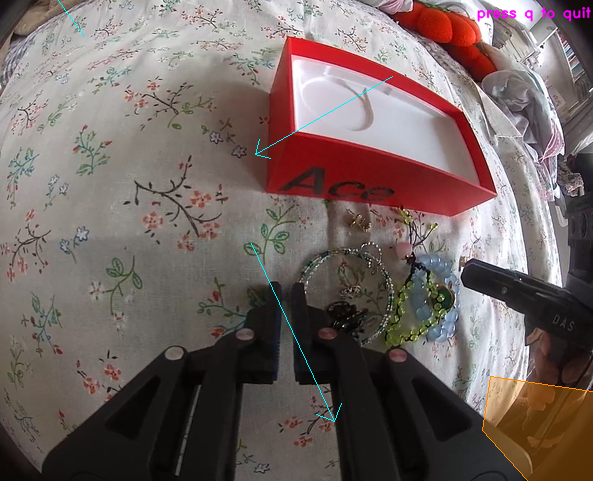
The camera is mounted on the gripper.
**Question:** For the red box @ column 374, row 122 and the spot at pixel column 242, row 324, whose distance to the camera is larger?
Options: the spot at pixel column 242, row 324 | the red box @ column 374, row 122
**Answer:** the red box @ column 374, row 122

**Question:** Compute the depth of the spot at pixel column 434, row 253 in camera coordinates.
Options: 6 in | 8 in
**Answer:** 6 in

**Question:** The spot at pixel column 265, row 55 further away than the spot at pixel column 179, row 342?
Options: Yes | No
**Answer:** Yes

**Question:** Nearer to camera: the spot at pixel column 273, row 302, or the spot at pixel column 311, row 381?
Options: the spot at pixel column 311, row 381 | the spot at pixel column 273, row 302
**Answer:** the spot at pixel column 311, row 381

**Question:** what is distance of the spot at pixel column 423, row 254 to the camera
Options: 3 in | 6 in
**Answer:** 6 in

